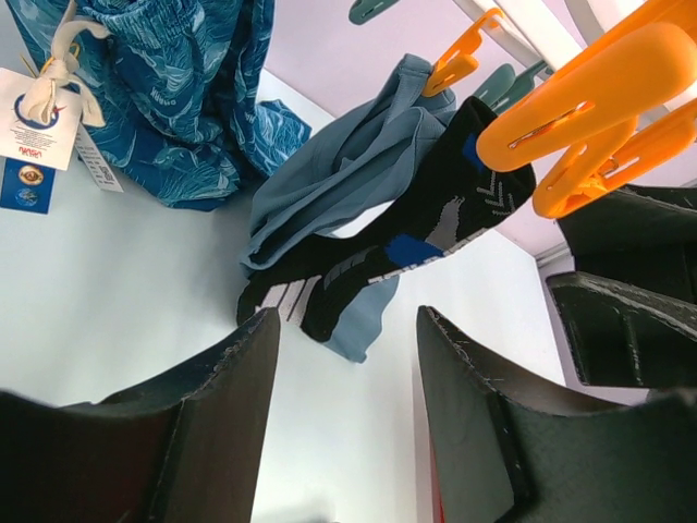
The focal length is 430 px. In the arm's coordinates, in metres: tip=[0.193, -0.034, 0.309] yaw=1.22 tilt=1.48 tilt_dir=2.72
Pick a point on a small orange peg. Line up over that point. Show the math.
Small orange peg: at (463, 65)
Spot straight below the gripper: (121, 438)
Offset right in the image ≈ 0.067 m
Offset up in the image ≈ 0.169 m
Image right, in the arm's axes = (cos(yaw), sin(yaw)) = (cos(1.22), sin(1.22)) = (0.344, 0.939)
Image up, in the arm's axes = (-sin(yaw), cos(yaw)) = (-0.939, 0.344)
Move = offset right × image right + offset up × image up = 0.067 × (0.344, 0.939) + 0.169 × (-0.939, 0.344) = (-0.136, 0.121) m
Target = tip + move = (0.193, -0.034) + (-0.136, 0.121) = (0.057, 0.087) m
Length of the move = √((-0.136)² + 0.121²) = 0.182 m
Lined up already (within 0.02 m)? 0.182 ≥ 0.02, so no
